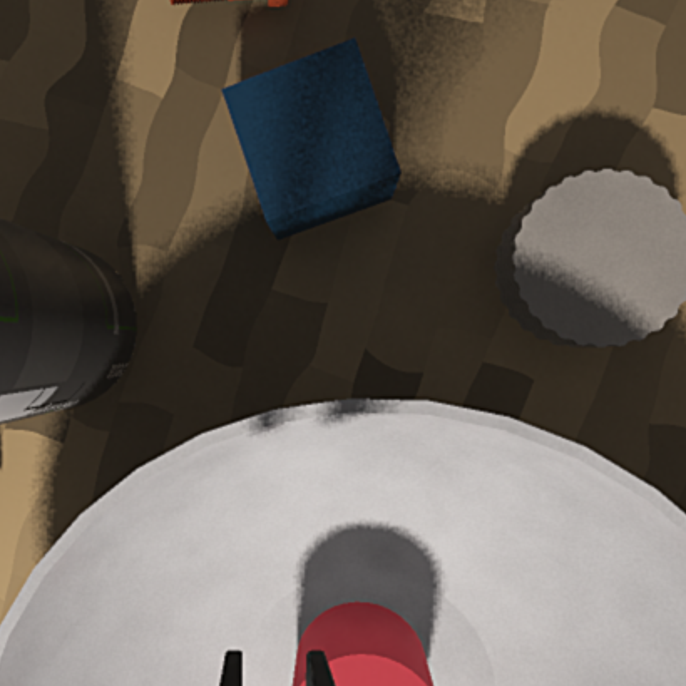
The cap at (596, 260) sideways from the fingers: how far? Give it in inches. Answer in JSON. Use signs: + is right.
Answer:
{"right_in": 3.6}
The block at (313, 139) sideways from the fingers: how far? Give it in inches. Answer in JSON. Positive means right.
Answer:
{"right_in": 0.6}
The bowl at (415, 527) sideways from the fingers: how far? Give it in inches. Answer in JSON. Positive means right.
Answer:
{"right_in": 1.9}
